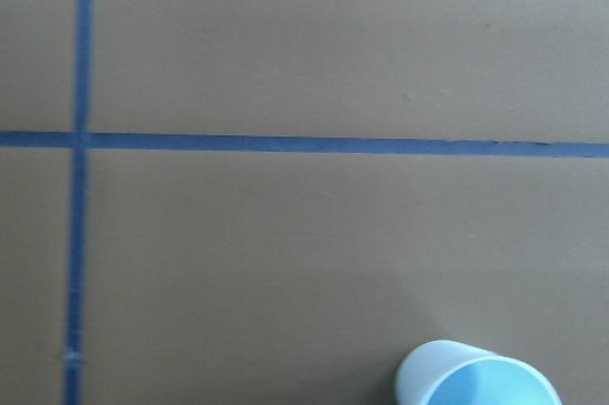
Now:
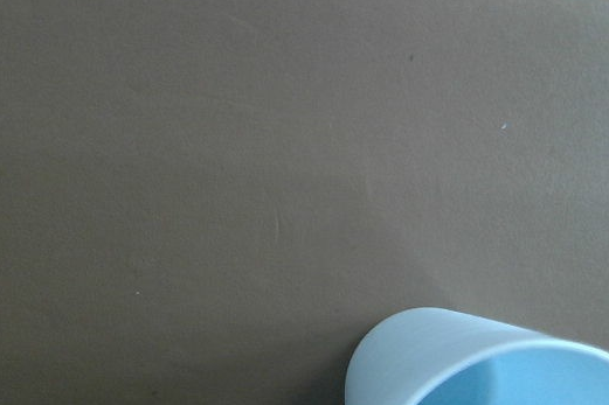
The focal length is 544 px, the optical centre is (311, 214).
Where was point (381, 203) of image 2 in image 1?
[408, 284]
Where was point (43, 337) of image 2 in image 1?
[233, 372]
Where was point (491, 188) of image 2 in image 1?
[469, 270]
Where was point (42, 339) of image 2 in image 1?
[232, 372]
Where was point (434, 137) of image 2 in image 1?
[434, 245]
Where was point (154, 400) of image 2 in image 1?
[294, 402]
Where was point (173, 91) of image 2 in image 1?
[292, 233]
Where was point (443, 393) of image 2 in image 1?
[451, 387]
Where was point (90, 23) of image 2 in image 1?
[246, 201]
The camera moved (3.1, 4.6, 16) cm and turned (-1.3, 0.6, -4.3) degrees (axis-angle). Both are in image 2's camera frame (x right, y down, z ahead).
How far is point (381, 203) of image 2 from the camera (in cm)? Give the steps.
Match in image 1: (408, 284)
Lens distortion: small
With the camera's turn undone = (408, 284) rotated by (1.3, -0.6, 4.3) degrees = (397, 278)
Shift in y = 278 − 203 = 75 px
Pixels from centre = 278 − 214 = 64 px
Depth = (focal length × move down − pixels from centre × move ahead) ÷ shift = (544 × 4.6 − 64 × 16) ÷ 75 = (2502.4 − 1024) ÷ 75 = 1478.4 ÷ 75 = 19.7 cm
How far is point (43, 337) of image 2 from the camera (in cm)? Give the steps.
Match in image 1: (233, 372)
Lens distortion: small
With the camera's turn undone = (233, 372) rotated by (1.3, -0.6, 4.3) degrees = (217, 353)
Shift in x = 217 − 43 = 174 px
Pixels from centre = 217 − 311 = -94 px
Depth = (focal length × move right − pixels from centre × move ahead) ÷ shift = (544 × 3.1 − (-94) × 16) ÷ 174 = (1686.4 − (-1504)) ÷ 174 = 3190.4 ÷ 174 = 18.3 cm
